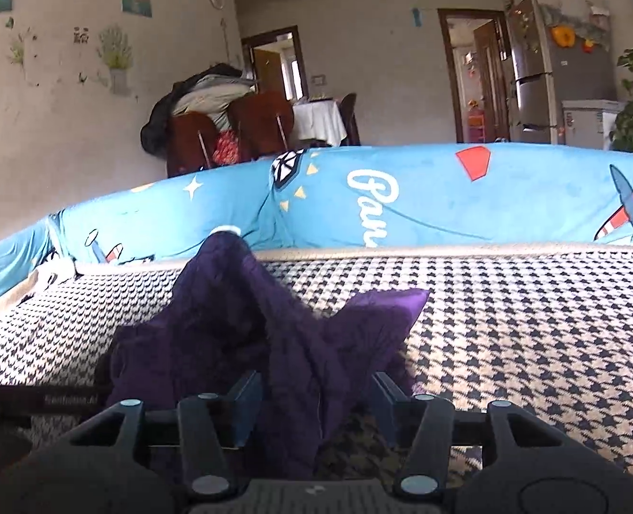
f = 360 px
| the sky-blue fabric backrest at (525,195) depth from viewpoint (metres) | 0.502 |
| depth of the spot at pixel (216,100) (metres) | 1.674 |
| the spot at pixel (436,36) vs the spot at pixel (192,196) farther | spot at pixel (436,36) |
| the spot at pixel (559,425) or the spot at pixel (270,21) in front | spot at pixel (559,425) |
| distance camera to the spot at pixel (278,148) (metres) | 1.820 |
| the spot at pixel (439,272) depth (metres) | 0.473 |
